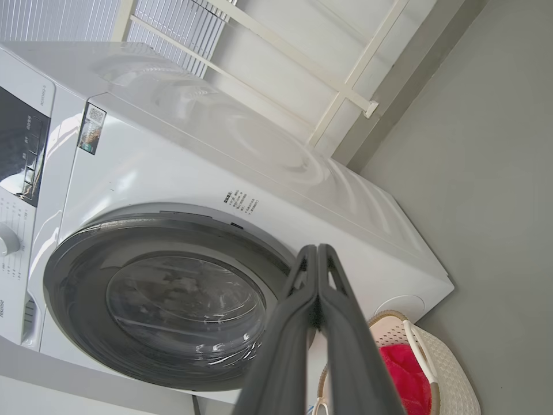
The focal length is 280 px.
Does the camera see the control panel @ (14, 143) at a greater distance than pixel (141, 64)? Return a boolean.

false

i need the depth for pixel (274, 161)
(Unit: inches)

Looks like 23.8in.

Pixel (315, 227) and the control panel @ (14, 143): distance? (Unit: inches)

Straight line: 18.1in.

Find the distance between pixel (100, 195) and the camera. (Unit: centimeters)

Close to 46.6cm.

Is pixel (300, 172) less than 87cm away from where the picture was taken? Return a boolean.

true

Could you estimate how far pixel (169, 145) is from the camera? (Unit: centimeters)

The camera is 42.8cm from pixel (169, 145).

